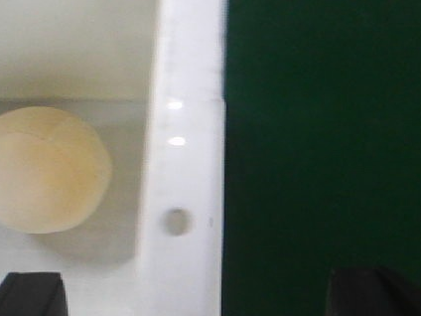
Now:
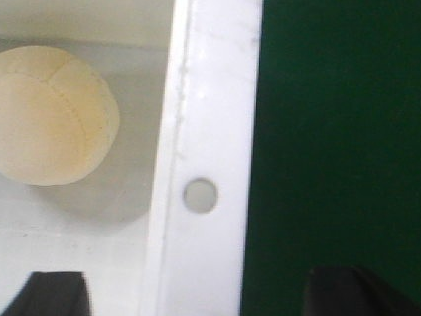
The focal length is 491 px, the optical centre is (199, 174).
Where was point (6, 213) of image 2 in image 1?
[8, 262]
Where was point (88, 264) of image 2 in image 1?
[87, 305]
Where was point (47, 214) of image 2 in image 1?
[47, 261]
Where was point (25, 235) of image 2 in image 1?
hidden
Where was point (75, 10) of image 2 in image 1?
[67, 72]
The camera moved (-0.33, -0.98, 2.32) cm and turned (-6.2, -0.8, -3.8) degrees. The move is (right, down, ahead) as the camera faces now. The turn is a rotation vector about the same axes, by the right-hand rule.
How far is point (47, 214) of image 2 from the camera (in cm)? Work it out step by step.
Match in image 1: (47, 261)
Lens distortion: small
With the camera's turn undone = (47, 261) rotated by (6.2, 0.8, 3.8) degrees = (53, 197)
Parallax in y = 197 - 214 = -17 px
Pixels from centre = 197 - 174 = 23 px
Depth = (focal length * move down - pixels from centre * move ahead) / parallax = (491 * (-0.98) - 23 * 2.32) / (-17) = (-481.18 - 53.36) / (-17) = -534.54 / (-17) = 31.4 cm
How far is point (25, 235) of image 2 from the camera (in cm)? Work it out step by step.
Match in image 1: hidden, so can't triangulate
Depth by eye ~ 31.1 cm
